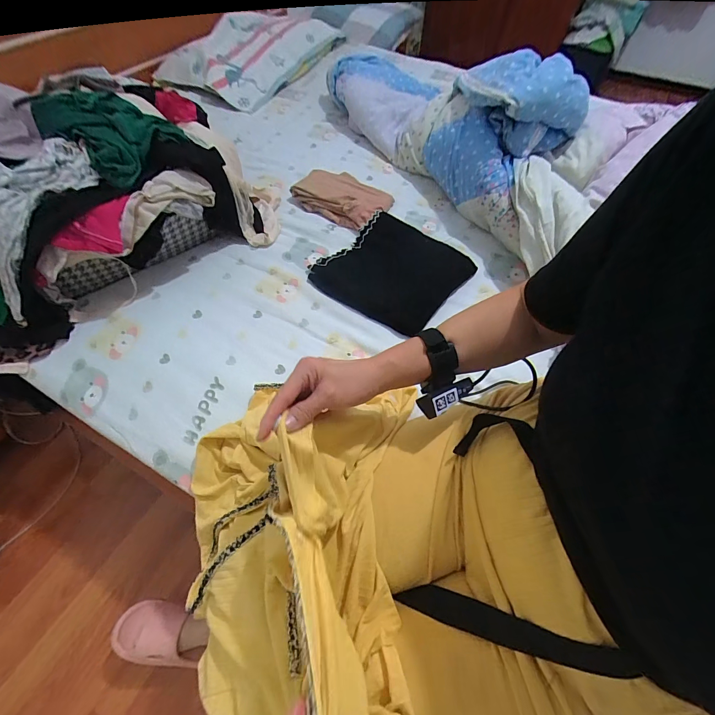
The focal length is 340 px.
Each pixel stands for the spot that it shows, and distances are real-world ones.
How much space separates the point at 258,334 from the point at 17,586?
91.4 cm

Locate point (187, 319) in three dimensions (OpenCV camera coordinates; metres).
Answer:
(-0.347, -0.078, 0.698)

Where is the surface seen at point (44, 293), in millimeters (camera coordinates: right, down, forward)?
(-574, -117, 630)

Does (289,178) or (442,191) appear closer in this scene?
(442,191)

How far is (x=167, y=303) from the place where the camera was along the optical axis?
71.9 centimetres

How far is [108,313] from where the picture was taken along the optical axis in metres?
0.703

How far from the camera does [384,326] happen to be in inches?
27.28

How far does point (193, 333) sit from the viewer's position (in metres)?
0.679

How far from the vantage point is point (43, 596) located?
863 millimetres

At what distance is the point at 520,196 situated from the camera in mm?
718

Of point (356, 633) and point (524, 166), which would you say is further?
point (524, 166)

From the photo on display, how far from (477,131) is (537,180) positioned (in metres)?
0.195

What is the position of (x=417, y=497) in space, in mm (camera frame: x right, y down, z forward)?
(71, 167, 410)

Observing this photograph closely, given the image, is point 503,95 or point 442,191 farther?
point 442,191

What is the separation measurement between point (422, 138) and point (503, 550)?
3.265 feet

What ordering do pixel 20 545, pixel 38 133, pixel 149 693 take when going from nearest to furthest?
pixel 38 133, pixel 149 693, pixel 20 545

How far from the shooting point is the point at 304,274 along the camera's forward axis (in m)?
0.796

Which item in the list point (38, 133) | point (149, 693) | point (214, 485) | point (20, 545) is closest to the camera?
point (214, 485)

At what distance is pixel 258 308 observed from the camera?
0.721 meters

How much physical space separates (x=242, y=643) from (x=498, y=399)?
429 millimetres

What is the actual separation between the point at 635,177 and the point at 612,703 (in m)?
0.467

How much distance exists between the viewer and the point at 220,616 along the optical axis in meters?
0.411

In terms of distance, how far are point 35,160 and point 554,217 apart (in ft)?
3.017
